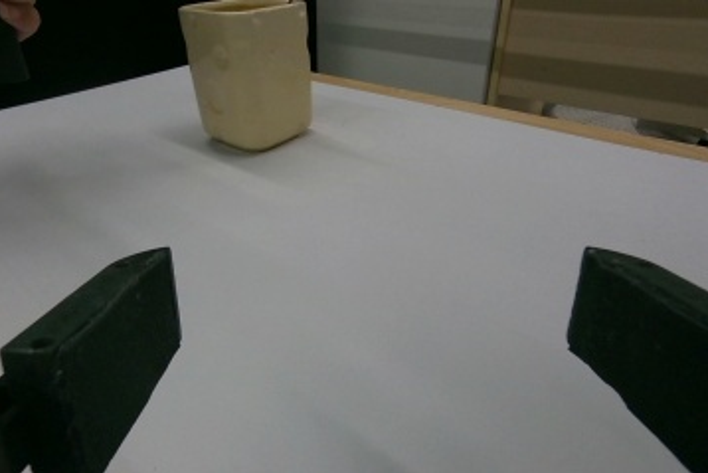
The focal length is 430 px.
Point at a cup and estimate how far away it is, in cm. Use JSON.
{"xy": [244, 34], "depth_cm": 31.0}
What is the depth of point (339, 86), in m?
0.58
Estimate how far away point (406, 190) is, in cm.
30.4
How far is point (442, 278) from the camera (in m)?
0.22
